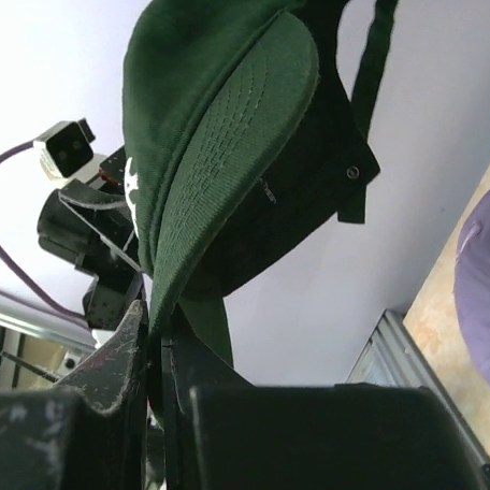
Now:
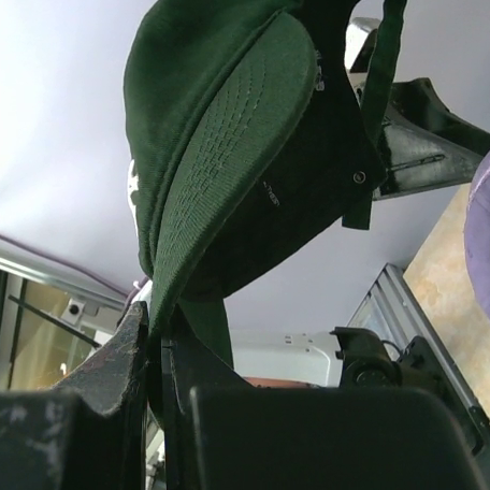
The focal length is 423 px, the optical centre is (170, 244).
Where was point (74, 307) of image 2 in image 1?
[70, 361]
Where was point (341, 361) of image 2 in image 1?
hidden
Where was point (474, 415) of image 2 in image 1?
[487, 474]
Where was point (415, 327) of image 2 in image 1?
[419, 376]
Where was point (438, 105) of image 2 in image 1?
moved
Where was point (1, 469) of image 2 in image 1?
on the gripper
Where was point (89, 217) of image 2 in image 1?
hidden
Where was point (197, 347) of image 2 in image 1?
on the gripper
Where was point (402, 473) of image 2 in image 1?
on the gripper
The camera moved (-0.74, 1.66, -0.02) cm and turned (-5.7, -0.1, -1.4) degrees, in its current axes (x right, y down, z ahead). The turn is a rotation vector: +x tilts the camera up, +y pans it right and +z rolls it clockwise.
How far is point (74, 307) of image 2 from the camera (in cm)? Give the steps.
In image 1: (70, 361)
Lens distortion: small
Without the rotation = (70, 361) rotated by (5.7, 0.1, 1.4) degrees = (71, 314)
Disparity in y = 314 − 307 = 7 px, too small to triangulate
Estimated depth ≈ 94.9 cm
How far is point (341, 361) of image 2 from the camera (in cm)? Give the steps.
In image 1: hidden, so can't triangulate
Estimated depth ≈ 53.8 cm
